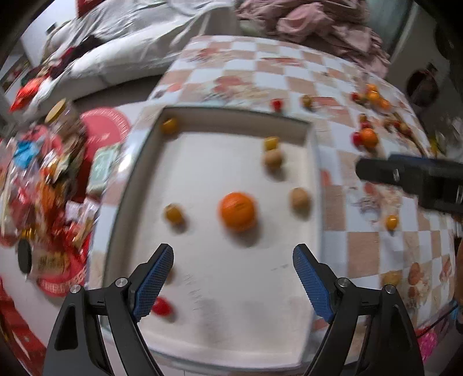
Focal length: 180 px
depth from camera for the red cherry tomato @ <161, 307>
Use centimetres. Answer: 13.9 cm
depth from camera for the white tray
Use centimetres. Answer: 16.1 cm
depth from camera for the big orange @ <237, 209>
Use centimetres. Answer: 16.2 cm
